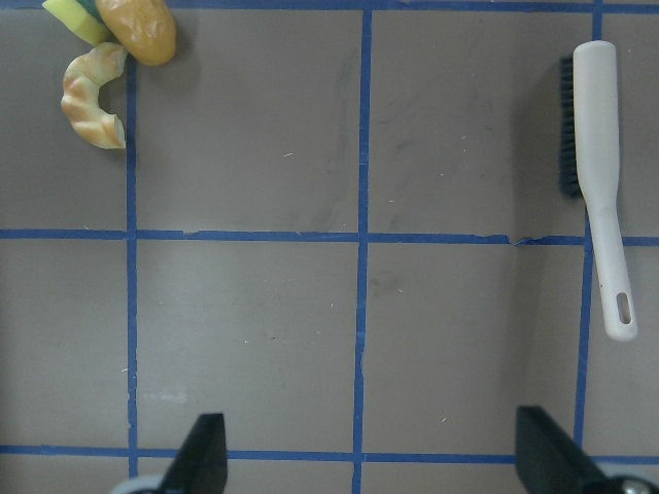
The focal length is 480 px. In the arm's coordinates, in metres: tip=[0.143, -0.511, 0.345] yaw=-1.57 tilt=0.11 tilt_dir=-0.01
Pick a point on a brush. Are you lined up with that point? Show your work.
Brush: at (597, 154)
Spot straight below the gripper: (346, 303)
Error right in the picture ≈ 0.234 m
Error up in the picture ≈ 0.140 m
Picture right, in the arm's axes = (cos(yaw), sin(yaw)) = (cos(-1.57), sin(-1.57)) = (0.001, -1.000)
Picture up, in the arm's axes = (-sin(yaw), cos(yaw)) = (1.000, 0.001)
Move = error right · picture right + error up · picture up = 0.234 · (0.001, -1.000) + 0.140 · (1.000, 0.001) = (0.140, -0.234) m
Goal = tip + move = (0.143, -0.511) + (0.140, -0.234) = (0.283, -0.745) m
Distance to move = √(0.140² + (-0.234)²) = 0.273 m
Lined up (within 0.02 m)? 0.273 ≥ 0.02, so no
